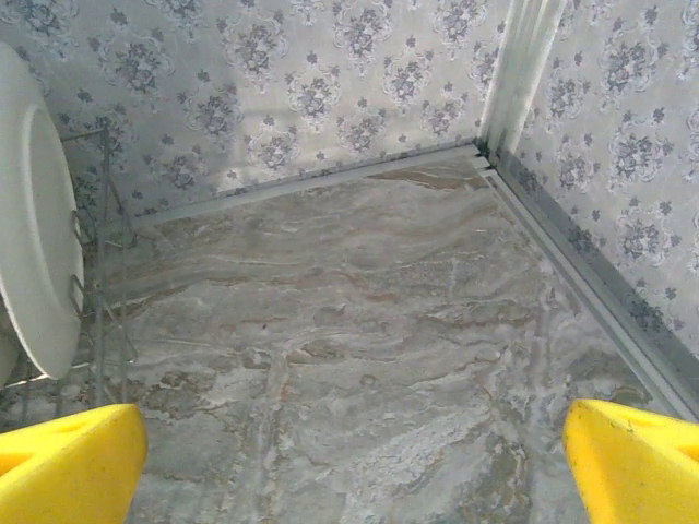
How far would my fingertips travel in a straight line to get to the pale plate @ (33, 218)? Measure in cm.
Right now, the pale plate @ (33, 218) is 27.0 centimeters from the gripper tips.

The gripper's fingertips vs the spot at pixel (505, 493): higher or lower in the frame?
The gripper's fingertips are higher in the frame.

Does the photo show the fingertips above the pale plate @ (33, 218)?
No.

